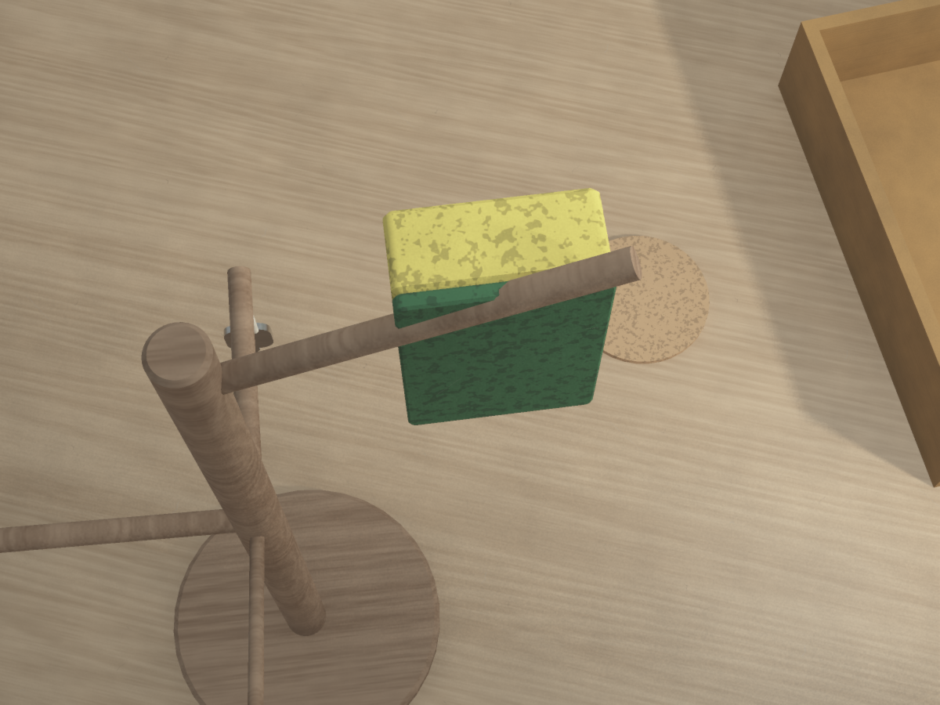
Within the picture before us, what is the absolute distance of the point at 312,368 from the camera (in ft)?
1.557

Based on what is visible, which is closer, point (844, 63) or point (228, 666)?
point (228, 666)

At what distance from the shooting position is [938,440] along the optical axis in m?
0.861

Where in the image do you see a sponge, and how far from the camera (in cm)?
(472, 273), 45.1 cm

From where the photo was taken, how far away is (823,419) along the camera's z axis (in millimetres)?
902

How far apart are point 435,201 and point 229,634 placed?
316 millimetres

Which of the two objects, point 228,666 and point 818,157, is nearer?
point 228,666

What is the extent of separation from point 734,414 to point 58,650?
436 mm

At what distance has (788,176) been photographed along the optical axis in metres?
0.968

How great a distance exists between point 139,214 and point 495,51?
0.272 metres

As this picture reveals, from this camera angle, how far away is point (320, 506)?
865 millimetres

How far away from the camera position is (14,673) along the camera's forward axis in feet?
2.758

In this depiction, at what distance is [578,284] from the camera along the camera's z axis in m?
0.440

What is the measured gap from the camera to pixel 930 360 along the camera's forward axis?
0.847 metres

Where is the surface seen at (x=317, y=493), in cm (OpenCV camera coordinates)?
(-9.2, 8.6, 86.8)

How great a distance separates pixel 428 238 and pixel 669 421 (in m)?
0.473

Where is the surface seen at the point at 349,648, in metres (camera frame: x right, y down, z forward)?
(-0.070, 0.172, 0.833)

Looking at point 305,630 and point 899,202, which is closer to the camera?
point 305,630
